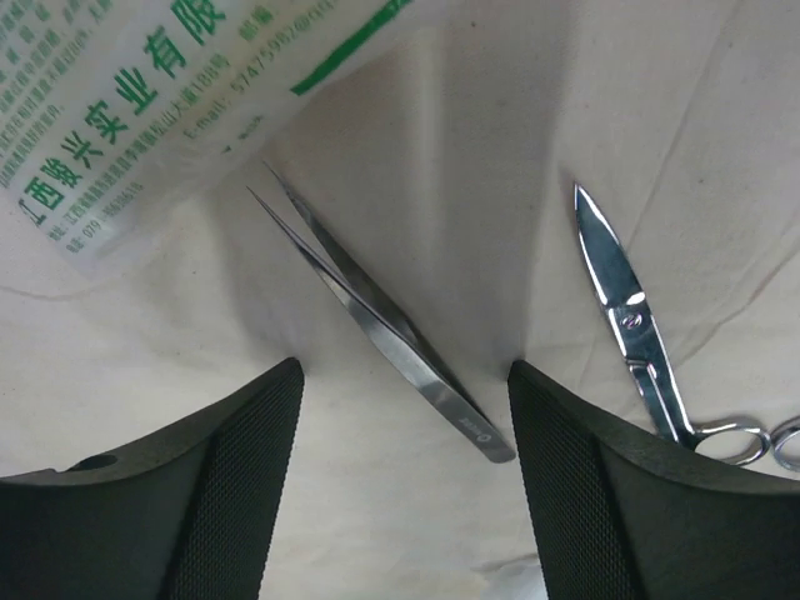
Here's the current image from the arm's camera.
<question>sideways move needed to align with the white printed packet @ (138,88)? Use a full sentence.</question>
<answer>For the fingers to line up with the white printed packet @ (138,88), the hand should shift 0.035 m to the left.</answer>
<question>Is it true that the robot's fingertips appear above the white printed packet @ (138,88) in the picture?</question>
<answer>No.</answer>
